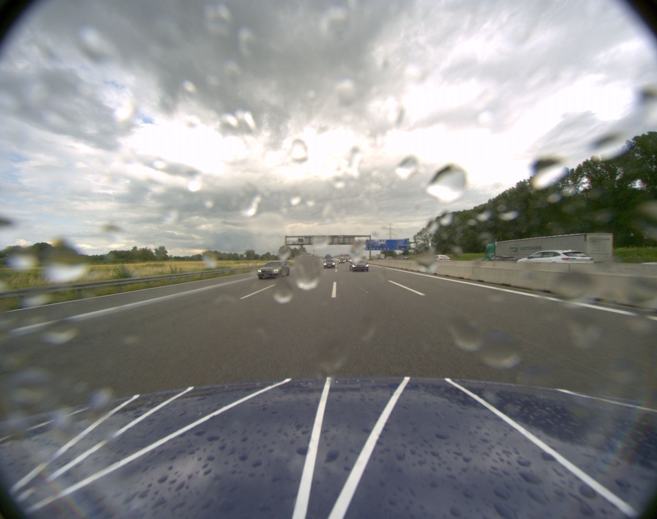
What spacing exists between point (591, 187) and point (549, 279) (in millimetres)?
107026

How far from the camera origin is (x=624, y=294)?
657 centimetres

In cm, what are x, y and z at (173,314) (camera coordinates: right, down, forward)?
(-512, 171, 756)

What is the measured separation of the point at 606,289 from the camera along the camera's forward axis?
700 cm

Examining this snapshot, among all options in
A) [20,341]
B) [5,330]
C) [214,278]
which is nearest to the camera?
[20,341]

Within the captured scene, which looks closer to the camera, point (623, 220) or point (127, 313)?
point (127, 313)

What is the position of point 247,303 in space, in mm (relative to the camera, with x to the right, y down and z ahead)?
(-3150, 1609, 8852)

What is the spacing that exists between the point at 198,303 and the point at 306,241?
6425 centimetres

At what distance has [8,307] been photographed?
10438 mm

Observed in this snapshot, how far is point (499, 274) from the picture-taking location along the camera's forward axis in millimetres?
11726

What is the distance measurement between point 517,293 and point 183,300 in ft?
46.8

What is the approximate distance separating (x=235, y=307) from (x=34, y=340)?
177 inches

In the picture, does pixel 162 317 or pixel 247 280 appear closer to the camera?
pixel 162 317

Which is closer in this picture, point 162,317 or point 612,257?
point 162,317

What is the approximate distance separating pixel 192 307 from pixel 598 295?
44.5ft

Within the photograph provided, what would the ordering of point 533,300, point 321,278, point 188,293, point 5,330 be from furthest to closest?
point 321,278 > point 188,293 > point 533,300 > point 5,330

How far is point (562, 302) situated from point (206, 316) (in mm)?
11480

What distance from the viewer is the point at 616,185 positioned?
68.1 meters

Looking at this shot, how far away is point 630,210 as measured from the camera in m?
67.9

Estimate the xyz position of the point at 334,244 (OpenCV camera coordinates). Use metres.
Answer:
(1.47, -5.87, 76.33)

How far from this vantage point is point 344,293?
10662 millimetres

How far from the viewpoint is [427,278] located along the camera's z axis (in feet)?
54.1

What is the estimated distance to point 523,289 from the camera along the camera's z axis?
32.8ft
